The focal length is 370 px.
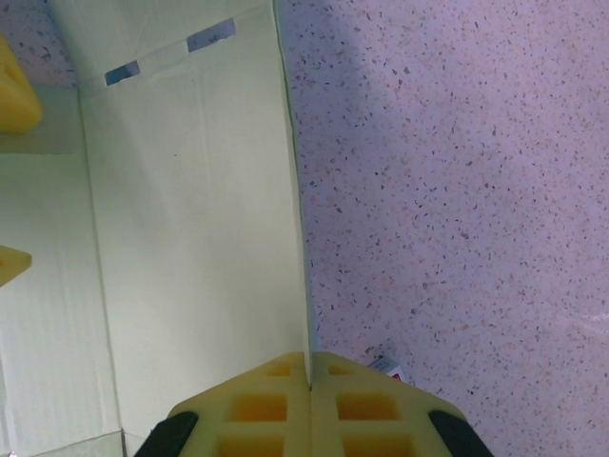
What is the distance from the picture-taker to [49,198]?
0.145 m

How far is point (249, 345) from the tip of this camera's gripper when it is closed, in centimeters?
3.3

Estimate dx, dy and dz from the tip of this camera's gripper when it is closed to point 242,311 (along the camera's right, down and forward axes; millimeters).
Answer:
(-22, -9, 28)

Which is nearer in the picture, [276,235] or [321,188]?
[276,235]

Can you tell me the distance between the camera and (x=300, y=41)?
0.196 metres

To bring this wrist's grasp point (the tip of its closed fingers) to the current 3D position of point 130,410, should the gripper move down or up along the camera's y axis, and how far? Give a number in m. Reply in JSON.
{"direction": "down", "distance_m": 0.041}

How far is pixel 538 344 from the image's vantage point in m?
0.267

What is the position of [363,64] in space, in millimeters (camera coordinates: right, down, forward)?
(33, -95, 211)

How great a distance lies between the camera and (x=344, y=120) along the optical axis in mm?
206

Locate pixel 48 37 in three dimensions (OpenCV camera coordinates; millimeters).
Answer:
(-106, -80, 152)

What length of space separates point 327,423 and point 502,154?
0.815ft

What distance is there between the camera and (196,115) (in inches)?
4.81

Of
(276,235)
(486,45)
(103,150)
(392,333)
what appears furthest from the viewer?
(486,45)

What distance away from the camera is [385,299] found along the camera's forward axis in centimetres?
21.6

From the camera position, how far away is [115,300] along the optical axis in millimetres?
152

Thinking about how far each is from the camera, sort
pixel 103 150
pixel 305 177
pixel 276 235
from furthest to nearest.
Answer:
pixel 305 177 > pixel 103 150 > pixel 276 235

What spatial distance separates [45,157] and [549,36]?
0.331 metres

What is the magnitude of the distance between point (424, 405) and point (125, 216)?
12.6cm

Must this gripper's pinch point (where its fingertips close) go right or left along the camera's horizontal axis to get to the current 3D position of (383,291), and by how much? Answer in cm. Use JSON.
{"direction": "right", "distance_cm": 4.3}

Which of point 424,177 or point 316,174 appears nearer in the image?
point 316,174

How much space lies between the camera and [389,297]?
0.217 m

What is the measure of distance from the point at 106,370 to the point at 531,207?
28.0 centimetres

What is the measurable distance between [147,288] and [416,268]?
0.152m

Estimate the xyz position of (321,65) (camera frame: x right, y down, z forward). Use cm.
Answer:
(0.8, -9.0, 20.0)

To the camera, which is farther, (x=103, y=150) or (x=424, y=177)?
(x=424, y=177)

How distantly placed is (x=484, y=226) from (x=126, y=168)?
21.6 centimetres

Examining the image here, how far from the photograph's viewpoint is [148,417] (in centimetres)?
15.1
